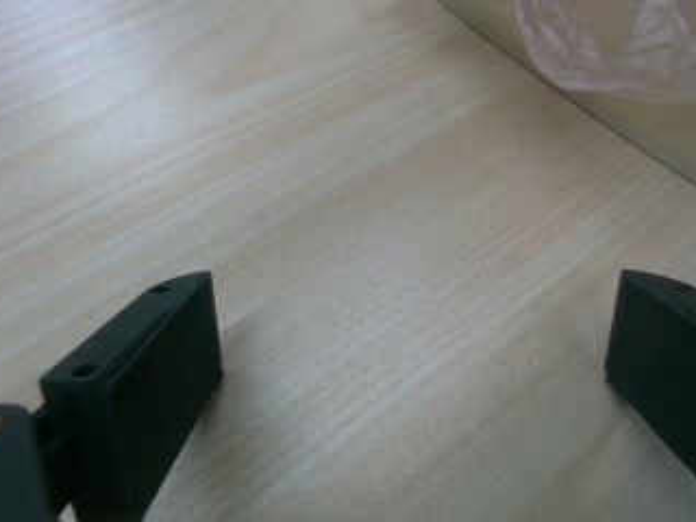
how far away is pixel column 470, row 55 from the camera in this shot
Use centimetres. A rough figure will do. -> It's about 15 centimetres away.
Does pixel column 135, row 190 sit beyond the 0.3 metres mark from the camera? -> no
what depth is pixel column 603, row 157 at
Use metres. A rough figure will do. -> Its depth is about 0.13 metres.
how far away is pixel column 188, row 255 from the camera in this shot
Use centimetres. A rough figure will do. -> 12 centimetres or so.
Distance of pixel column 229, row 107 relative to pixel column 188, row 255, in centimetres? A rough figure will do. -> Around 5 centimetres.
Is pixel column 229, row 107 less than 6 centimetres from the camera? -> no
